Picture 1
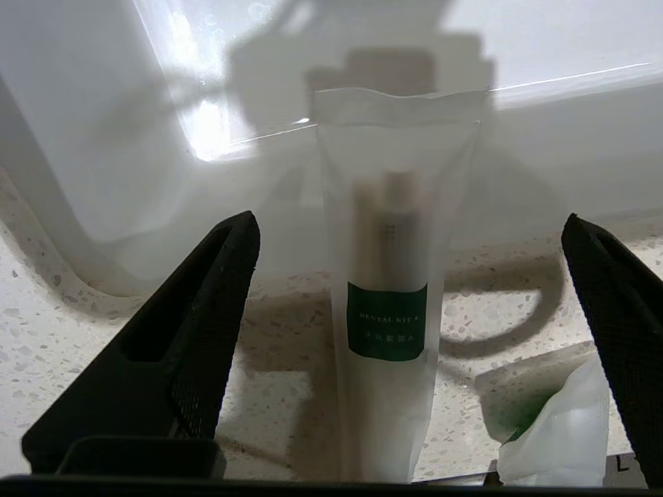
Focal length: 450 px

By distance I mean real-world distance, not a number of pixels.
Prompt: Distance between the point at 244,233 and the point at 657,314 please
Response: about 9.6cm

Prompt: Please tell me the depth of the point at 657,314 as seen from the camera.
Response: about 8.6cm

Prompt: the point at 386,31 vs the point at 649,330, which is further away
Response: the point at 386,31

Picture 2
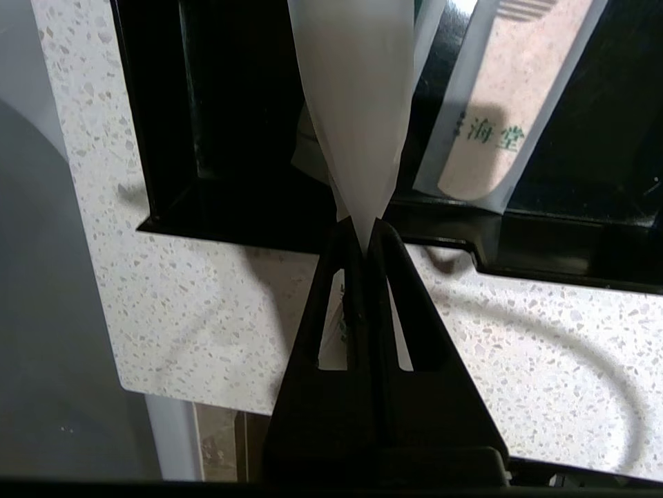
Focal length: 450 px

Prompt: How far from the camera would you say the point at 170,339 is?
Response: about 27.1cm

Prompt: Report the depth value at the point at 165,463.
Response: about 66.6cm

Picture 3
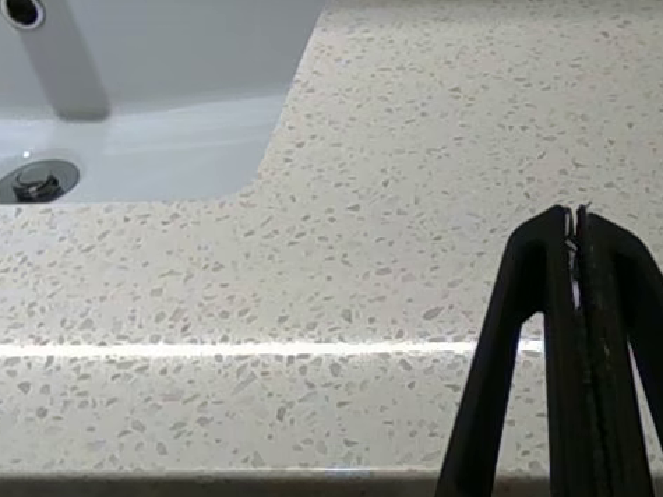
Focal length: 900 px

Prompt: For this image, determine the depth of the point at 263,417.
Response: about 26.5cm

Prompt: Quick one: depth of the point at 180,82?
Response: about 65.0cm

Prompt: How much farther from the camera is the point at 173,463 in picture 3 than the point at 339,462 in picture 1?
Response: 5.2cm

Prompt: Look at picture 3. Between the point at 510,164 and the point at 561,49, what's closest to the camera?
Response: the point at 510,164

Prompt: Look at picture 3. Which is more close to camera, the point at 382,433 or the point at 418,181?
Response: the point at 382,433

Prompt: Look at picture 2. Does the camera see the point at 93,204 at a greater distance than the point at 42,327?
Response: nope

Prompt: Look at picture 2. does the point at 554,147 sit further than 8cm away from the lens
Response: yep

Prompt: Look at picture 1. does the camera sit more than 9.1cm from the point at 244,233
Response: yep

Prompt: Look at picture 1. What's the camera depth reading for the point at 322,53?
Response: about 22.5cm

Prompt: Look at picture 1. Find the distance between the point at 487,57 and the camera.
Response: about 22.4cm

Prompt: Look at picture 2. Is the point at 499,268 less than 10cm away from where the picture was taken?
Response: nope

